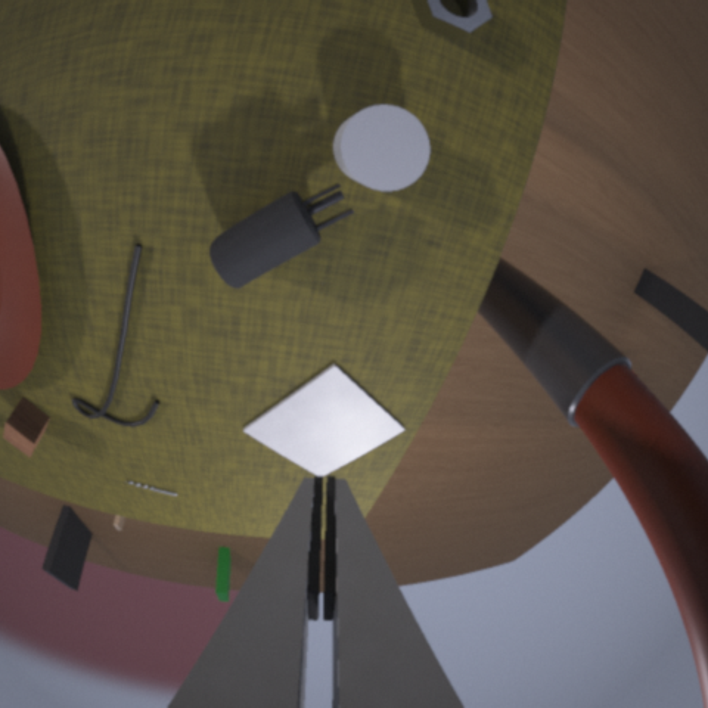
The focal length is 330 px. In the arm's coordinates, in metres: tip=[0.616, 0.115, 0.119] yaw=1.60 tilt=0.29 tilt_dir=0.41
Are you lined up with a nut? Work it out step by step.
Nut: at (447, 22)
Going straight down, the gripper lands at: (307, 308)
Error right in the image ~ 0.060 m
Error up in the image ~ 0.158 m
Image right, in the arm's axes = (cos(yaw), sin(yaw)) = (cos(1.60), sin(1.60)) = (-0.029, 1.000)
Image up, in the arm's axes = (-sin(yaw), cos(yaw)) = (-1.000, -0.029)
Move = error right * image right + error up * image up = 0.060 * (-0.029, 1.000) + 0.158 * (-1.000, -0.029) = (-0.160, 0.055) m
New position = tip + move = (0.616, 0.115) + (-0.160, 0.055) = (0.456, 0.170) m
Distance to move = sqrt((-0.160)**2 + 0.055**2) = 0.169 m
Lined up (within 0.02 m)? 0.169 >= 0.02, so no
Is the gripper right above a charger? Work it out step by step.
Charger: at (272, 236)
Going straight down, the gripper lands at: (307, 308)
Error right in the image ~ -0.015 m
Error up in the image ~ 0.051 m
Image right, in the arm's axes = (cos(yaw), sin(yaw)) = (cos(1.60), sin(1.60)) = (-0.029, 1.000)
Image up, in the arm's axes = (-sin(yaw), cos(yaw)) = (-1.000, -0.029)
Move = error right * image right + error up * image up = -0.015 * (-0.029, 1.000) + 0.051 * (-1.000, -0.029) = (-0.051, -0.016) m
New position = tip + move = (0.616, 0.115) + (-0.051, -0.016) = (0.565, 0.099) m
Distance to move = sqrt((-0.051)**2 + (-0.016)**2) = 0.053 m
Lined up (within 0.02 m)? 0.053 >= 0.02, so no
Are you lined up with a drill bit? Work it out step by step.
Drill bit: at (152, 488)
Going straight down, the gripper lands at: (307, 308)
Error right in the image ~ -0.162 m
Error up in the image ~ -0.189 m
Image right, in the arm's axes = (cos(yaw), sin(yaw)) = (cos(1.60), sin(1.60)) = (-0.029, 1.000)
Image up, in the arm's axes = (-sin(yaw), cos(yaw)) = (-1.000, -0.029)
Move = error right * image right + error up * image up = -0.162 * (-0.029, 1.000) + (-0.189) * (-1.000, -0.029) = (0.194, -0.157) m
New position = tip + move = (0.616, 0.115) + (0.194, -0.157) = (0.810, -0.042) m
Distance to move = sqrt(0.194**2 + (-0.157)**2) = 0.250 m
Lined up (within 0.02 m)? 0.250 >= 0.02, so no
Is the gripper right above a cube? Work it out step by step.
Cube: at (25, 427)
Going straight down, the gripper lands at: (307, 308)
Error right in the image ~ -0.247 m
Error up in the image ~ -0.081 m
Image right, in the arm's axes = (cos(yaw), sin(yaw)) = (cos(1.60), sin(1.60)) = (-0.029, 1.000)
Image up, in the arm's axes = (-sin(yaw), cos(yaw)) = (-1.000, -0.029)
Move = error right * image right + error up * image up = -0.247 * (-0.029, 1.000) + (-0.081) * (-1.000, -0.029) = (0.088, -0.245) m
New position = tip + move = (0.616, 0.115) + (0.088, -0.245) = (0.704, -0.130) m
Distance to move = sqrt(0.088**2 + (-0.245)**2) = 0.260 m
Lined up (within 0.02 m)? 0.260 >= 0.02, so no
